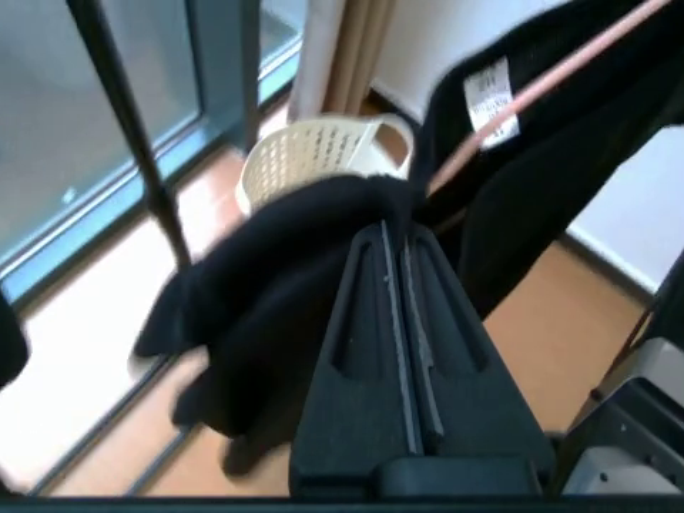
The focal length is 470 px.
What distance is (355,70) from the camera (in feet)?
4.247

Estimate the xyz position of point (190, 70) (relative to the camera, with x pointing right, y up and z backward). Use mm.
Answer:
(-429, 529, -1326)

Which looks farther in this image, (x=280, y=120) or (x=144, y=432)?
(x=280, y=120)

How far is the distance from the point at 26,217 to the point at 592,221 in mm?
1628

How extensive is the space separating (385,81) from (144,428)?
4.201 ft

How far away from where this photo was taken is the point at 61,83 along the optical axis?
102.4 cm

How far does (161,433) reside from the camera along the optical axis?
114.8 cm

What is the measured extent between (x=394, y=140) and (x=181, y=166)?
648 mm

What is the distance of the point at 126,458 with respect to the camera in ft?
3.669

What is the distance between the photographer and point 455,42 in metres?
1.320

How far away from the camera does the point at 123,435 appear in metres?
1.136

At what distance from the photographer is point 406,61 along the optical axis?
1.474 m

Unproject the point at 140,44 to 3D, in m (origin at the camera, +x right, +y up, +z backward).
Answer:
(-0.488, 0.515, -1.135)

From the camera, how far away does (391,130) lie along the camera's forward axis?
48.59 inches

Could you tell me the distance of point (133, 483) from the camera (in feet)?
3.607

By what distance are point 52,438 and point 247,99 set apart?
0.974 m

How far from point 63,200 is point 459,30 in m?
1.183

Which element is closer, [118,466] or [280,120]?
[118,466]

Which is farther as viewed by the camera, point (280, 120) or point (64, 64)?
point (280, 120)

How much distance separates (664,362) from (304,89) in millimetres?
1124

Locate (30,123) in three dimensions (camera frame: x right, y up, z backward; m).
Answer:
(-0.685, 0.294, -1.037)
